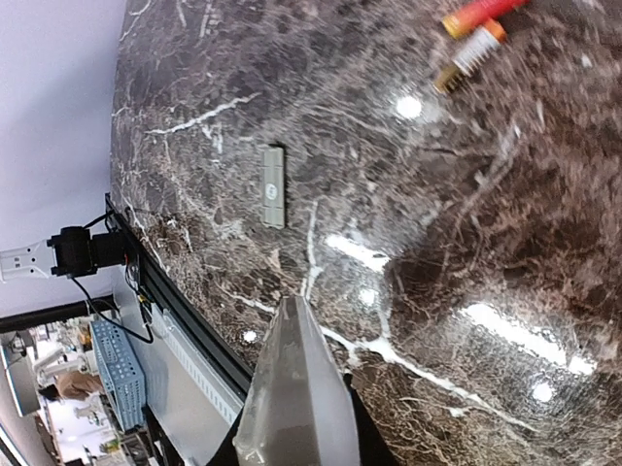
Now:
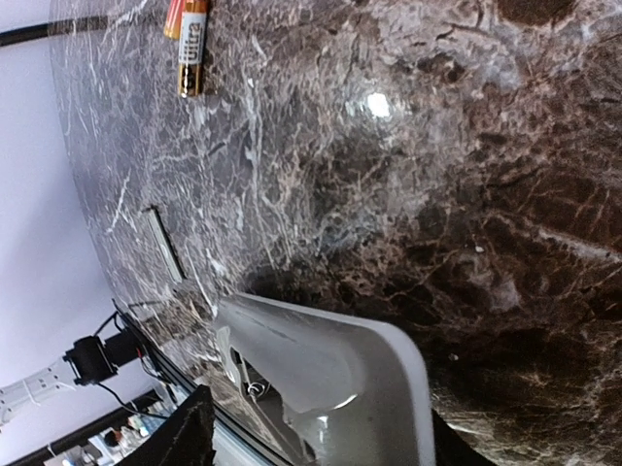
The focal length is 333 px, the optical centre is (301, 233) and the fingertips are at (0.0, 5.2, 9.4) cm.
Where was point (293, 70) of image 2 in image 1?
[562, 153]
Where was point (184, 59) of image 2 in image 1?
[464, 67]
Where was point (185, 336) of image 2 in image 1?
[230, 273]
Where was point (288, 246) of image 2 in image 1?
[474, 261]
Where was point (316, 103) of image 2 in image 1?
[567, 187]
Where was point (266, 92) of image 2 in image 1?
[529, 149]
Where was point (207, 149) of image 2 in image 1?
[425, 143]
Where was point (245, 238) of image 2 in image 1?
[424, 234]
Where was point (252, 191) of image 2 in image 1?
[462, 205]
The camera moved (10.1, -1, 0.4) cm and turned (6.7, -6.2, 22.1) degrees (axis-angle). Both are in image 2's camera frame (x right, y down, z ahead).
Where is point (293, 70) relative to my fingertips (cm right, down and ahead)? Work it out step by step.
In image 1: (562, 153)
Lens distortion: too large to triangulate
Estimated depth ≈ 9.3 cm
Right of the camera ≈ -0.3 cm
Down from the camera ≈ -5.0 cm
From the fingertips = (right, down, depth) - fingertips = (-0.3, -5.0, 9.3) - (0.0, 5.2, 9.4) = (-0.3, -10.2, -0.1) cm
If I closed now, would that point be between the fingertips? no
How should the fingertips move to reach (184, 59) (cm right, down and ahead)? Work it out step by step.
In image 1: (464, 67)
Lens distortion: too large to triangulate
Estimated depth ≈ 11.8 cm
Right of the camera ≈ -4.8 cm
Down from the camera ≈ -7.1 cm
From the fingertips = (right, down, depth) - fingertips = (-4.8, -7.1, 11.8) - (0.0, 5.2, 9.4) = (-4.8, -12.3, 2.4) cm
If I closed now, would that point be between the fingertips? no
